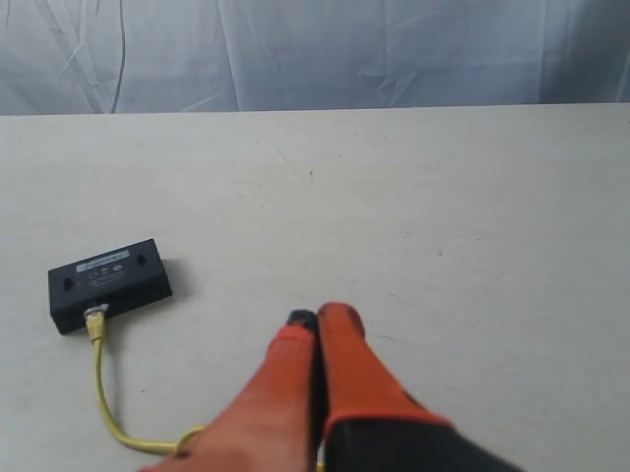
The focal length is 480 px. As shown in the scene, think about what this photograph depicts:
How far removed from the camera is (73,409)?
307mm

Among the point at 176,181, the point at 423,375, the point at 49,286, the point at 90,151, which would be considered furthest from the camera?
the point at 90,151

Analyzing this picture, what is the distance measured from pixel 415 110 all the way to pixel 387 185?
0.678 ft

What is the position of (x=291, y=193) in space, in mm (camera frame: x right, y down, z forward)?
(-23, -24, 511)

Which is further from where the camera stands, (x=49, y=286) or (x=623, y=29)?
(x=623, y=29)

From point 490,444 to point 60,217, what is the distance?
44.0 cm

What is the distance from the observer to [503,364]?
318mm

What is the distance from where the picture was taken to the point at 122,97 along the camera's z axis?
34.59 inches

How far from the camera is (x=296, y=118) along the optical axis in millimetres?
675

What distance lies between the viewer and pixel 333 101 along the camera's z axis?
0.816 meters

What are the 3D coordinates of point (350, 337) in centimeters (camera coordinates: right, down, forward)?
(0.7, 2.5, 9.8)

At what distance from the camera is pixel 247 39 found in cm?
77.9

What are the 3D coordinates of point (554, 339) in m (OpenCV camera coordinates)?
(0.164, 0.084, 0.333)

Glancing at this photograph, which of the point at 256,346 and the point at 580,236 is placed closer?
the point at 256,346

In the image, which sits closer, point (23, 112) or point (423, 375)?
point (423, 375)

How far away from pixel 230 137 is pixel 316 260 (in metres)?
0.285

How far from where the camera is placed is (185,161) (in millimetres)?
587

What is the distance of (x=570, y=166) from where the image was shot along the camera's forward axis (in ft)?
1.710

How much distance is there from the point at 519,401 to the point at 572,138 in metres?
0.392

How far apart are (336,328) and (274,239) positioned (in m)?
0.345

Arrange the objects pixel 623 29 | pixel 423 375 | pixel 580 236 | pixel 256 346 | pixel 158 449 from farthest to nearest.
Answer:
pixel 623 29 > pixel 580 236 > pixel 256 346 > pixel 423 375 > pixel 158 449

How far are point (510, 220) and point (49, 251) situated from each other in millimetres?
424

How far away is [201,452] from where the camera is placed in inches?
2.50
